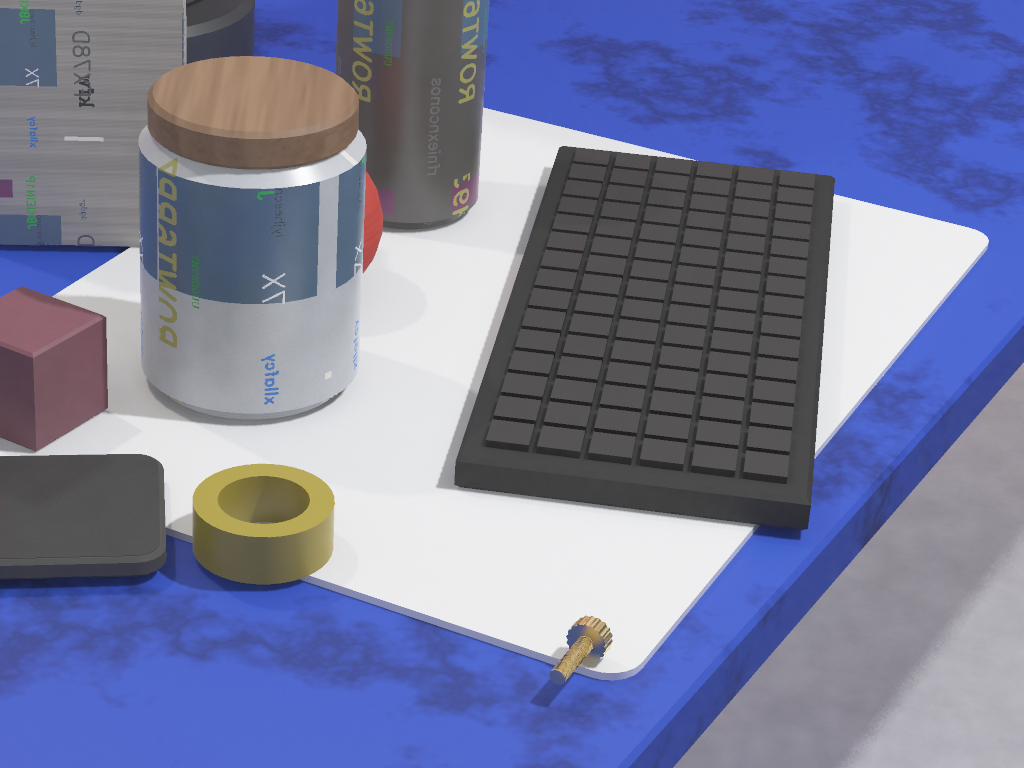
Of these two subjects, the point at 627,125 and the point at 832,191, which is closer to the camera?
the point at 832,191

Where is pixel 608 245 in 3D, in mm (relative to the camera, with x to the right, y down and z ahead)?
(41, -59, 1069)

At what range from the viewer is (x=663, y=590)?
2.835ft

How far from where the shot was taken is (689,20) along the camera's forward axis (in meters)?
1.381

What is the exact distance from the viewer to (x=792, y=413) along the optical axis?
0.947 meters

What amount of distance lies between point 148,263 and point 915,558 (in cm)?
154.5

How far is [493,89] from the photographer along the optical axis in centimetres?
127.3

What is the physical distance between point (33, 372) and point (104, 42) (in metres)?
0.188

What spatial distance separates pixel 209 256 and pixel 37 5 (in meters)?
0.174

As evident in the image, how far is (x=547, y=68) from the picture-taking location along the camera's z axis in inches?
51.32

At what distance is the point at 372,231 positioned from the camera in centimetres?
102.4

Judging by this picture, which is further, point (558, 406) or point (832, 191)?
point (832, 191)

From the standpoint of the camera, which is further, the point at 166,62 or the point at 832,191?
the point at 832,191

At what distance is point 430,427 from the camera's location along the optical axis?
955 mm

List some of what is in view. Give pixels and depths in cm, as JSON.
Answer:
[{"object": "bolt", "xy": [582, 647], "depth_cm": 81.4}]

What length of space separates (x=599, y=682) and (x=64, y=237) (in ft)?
1.227

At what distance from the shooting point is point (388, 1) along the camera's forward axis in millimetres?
1056

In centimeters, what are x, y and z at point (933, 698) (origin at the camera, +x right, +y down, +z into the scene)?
(36.8, 27.5, 217.4)
